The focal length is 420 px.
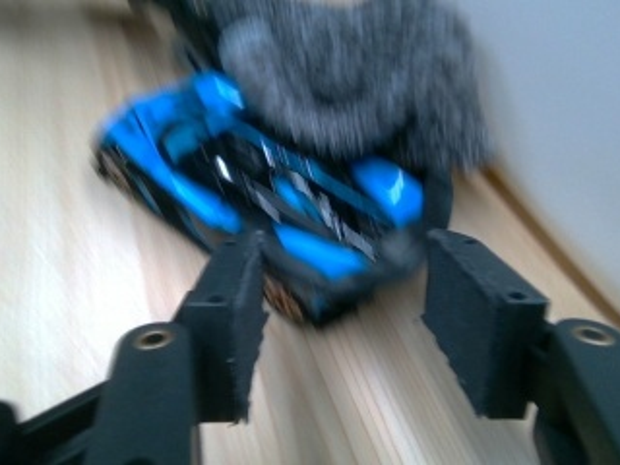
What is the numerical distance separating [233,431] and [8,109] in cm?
20.0

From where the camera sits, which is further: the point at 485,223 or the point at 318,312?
the point at 485,223

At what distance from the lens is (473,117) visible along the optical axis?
16.4cm

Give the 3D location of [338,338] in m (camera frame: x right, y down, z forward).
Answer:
(0.009, 0.036, 0.142)

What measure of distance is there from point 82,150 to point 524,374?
0.199 meters

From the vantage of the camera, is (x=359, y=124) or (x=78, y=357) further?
(x=359, y=124)

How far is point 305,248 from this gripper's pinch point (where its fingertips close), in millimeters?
26

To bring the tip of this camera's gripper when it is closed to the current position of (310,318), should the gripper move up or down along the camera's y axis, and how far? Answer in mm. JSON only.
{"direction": "down", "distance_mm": 22}

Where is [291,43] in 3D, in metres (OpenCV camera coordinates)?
(-0.007, -0.076, 0.168)

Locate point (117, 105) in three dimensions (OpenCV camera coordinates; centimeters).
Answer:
(-10.0, -6.6, 21.8)

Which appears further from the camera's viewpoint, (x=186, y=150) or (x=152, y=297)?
(x=186, y=150)

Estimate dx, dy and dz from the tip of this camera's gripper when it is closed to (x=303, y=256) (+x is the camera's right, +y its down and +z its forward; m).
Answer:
(-0.011, 0.001, 0.023)

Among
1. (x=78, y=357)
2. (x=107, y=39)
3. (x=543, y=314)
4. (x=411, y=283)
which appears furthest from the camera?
(x=107, y=39)

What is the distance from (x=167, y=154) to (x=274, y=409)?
106mm

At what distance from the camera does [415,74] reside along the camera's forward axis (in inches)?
6.26

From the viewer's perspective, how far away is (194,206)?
156mm

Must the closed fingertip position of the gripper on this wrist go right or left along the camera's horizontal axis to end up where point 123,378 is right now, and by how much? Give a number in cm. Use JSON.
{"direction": "left", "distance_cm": 3.5}

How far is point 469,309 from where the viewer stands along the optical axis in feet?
0.257

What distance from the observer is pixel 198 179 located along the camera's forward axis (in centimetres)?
16.3

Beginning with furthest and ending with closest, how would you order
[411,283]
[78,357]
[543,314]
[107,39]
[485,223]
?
[107,39], [485,223], [411,283], [78,357], [543,314]

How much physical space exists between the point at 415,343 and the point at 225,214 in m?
0.080

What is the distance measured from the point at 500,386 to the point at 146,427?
5.8cm

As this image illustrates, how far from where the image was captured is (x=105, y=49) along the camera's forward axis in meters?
0.252

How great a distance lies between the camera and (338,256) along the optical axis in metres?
0.142

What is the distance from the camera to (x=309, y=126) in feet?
0.540

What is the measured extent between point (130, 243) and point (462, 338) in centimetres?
12.9

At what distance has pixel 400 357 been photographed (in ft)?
0.453
